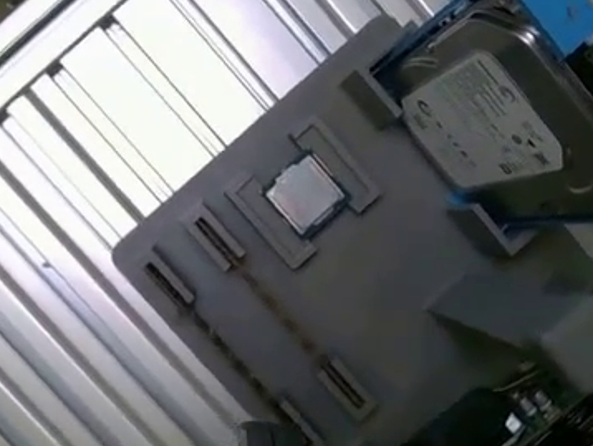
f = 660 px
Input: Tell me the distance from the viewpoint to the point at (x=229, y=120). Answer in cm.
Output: 37.1cm
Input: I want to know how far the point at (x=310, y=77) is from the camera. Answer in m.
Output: 0.371m
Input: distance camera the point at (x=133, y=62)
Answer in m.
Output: 0.364m
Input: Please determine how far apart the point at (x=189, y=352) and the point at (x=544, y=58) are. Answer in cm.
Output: 23.5cm
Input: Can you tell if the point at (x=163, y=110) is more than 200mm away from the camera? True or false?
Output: True
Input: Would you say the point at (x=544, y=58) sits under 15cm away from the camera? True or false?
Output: False
